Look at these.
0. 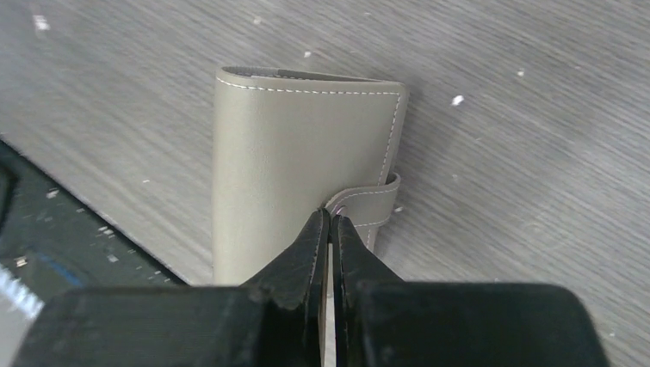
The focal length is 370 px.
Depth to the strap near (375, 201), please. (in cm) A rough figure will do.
Close to 16 centimeters.
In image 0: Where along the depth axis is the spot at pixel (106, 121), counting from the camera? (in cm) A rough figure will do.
About 25 centimeters from the camera.
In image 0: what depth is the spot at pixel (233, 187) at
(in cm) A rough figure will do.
About 15 centimeters.
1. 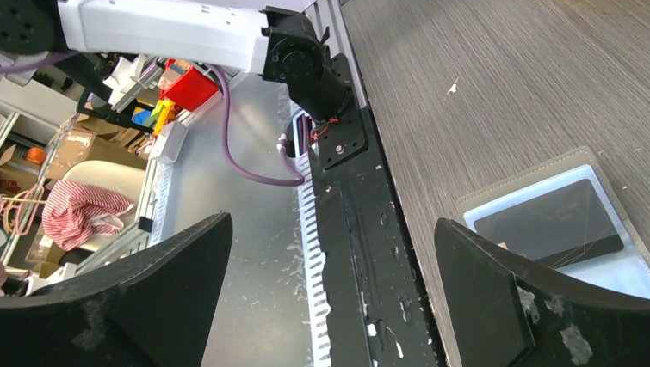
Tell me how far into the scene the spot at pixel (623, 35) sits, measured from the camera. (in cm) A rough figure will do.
The spot at pixel (623, 35) sits about 31 centimeters away.
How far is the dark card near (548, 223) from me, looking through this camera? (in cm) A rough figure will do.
About 27 centimeters.
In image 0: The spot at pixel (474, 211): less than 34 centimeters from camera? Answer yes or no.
yes
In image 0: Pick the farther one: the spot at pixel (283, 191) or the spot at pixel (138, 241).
The spot at pixel (138, 241) is farther.
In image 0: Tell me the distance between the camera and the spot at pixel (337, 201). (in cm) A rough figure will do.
Close to 15 centimeters.
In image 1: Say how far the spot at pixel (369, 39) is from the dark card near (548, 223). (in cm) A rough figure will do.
That's roughly 39 centimeters.
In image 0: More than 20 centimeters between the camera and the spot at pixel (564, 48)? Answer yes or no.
no
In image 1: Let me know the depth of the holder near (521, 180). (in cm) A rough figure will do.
Depth: 28 centimeters.
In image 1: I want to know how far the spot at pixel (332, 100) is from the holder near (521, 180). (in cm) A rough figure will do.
Close to 27 centimeters.
